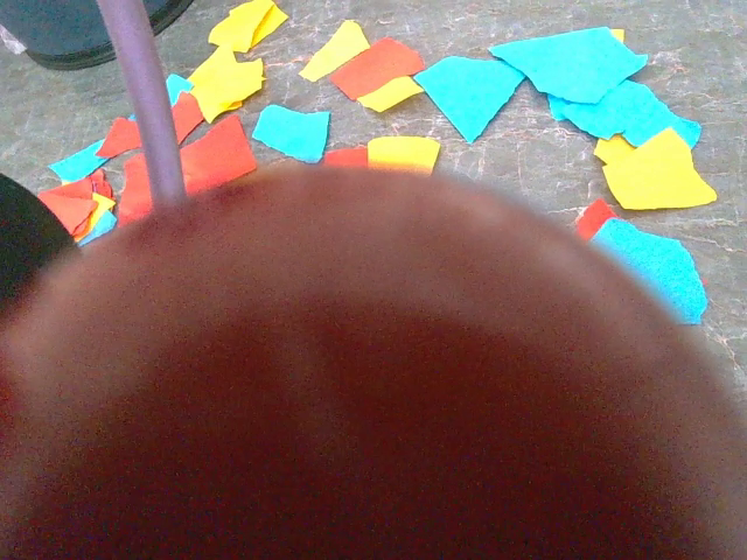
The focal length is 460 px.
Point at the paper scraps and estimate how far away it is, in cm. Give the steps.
Pixel: (467, 88)
Edges: (441, 110), (501, 61)
Size in the image = √((501 − 441)² + (110 − 61)²) = 77 px
Real size ≈ 5.8 cm
Distance = focal length × real size / size in the image = 460 × 5.8 / 77 = 34.6 cm
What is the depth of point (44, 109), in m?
0.439
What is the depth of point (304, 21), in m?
0.400
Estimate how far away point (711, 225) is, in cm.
24.7
